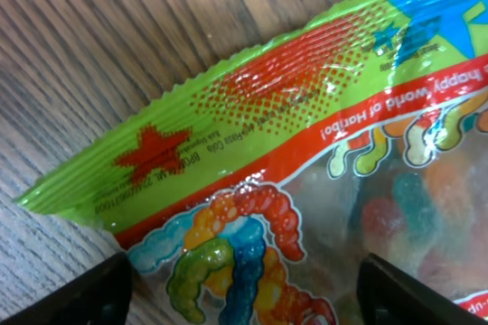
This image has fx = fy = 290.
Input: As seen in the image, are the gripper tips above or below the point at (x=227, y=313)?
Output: Above
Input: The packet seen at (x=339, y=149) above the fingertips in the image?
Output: Yes
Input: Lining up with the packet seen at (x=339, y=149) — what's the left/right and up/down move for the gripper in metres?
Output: Right: 0.030 m; up: 0.036 m
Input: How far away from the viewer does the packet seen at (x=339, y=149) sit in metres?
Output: 0.093 m
